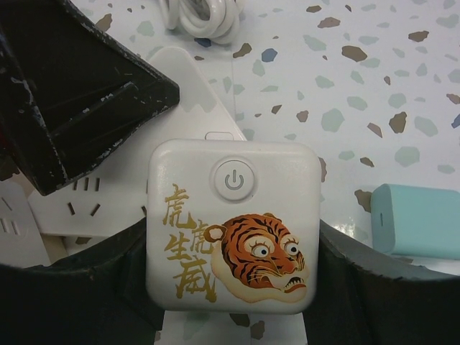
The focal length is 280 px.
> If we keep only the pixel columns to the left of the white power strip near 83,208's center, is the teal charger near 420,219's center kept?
No
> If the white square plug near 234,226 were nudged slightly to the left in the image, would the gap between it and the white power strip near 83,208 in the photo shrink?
Yes
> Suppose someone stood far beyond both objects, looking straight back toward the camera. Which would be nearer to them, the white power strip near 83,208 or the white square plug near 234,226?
The white power strip
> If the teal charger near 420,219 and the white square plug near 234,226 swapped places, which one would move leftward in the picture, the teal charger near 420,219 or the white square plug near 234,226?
The teal charger
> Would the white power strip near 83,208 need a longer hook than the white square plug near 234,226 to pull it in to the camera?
Yes
